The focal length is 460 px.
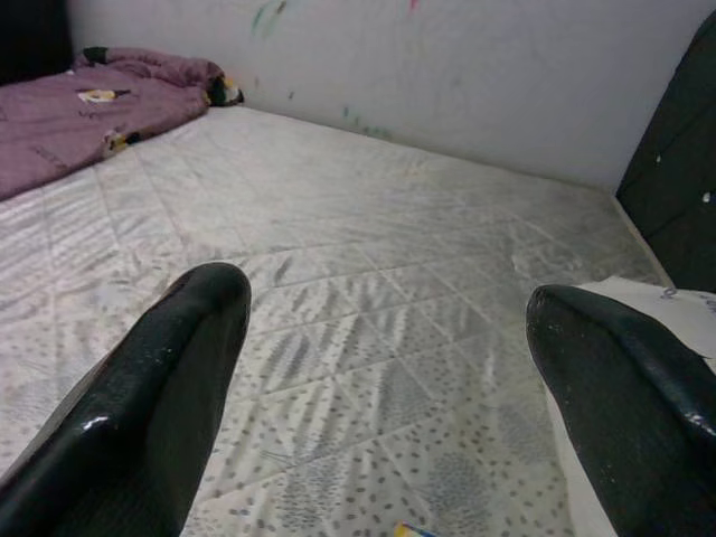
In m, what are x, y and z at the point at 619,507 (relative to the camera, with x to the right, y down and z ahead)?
(0.041, 0.038, 0.072)

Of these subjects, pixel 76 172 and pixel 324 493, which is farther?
pixel 76 172

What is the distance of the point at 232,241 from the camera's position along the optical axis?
0.802 metres

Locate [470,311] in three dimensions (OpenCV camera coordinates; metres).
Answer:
(0.178, 0.072, 0.739)

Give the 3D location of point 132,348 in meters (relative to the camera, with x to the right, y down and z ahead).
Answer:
(-0.033, 0.012, 0.066)

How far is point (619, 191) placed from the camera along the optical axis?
4.235ft

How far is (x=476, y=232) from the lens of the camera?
988 millimetres

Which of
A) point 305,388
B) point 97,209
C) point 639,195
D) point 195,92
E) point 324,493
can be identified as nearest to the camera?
point 324,493

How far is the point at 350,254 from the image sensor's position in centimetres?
82.5

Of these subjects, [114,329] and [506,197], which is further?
[506,197]

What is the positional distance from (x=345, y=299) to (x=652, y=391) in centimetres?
65.4

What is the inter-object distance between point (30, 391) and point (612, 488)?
58.4 cm

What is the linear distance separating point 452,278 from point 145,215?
0.569 m

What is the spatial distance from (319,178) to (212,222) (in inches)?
13.07

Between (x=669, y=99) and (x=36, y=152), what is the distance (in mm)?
1467

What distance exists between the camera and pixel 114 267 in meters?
0.689

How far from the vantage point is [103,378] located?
61 mm

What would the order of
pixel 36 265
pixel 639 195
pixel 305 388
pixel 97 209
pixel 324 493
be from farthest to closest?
1. pixel 639 195
2. pixel 97 209
3. pixel 36 265
4. pixel 305 388
5. pixel 324 493

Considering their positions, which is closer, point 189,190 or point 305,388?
point 305,388

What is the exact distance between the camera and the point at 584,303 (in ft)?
0.281

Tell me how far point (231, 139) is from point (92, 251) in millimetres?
607

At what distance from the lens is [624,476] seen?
7.1cm

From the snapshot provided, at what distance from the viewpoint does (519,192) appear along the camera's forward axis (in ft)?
4.017
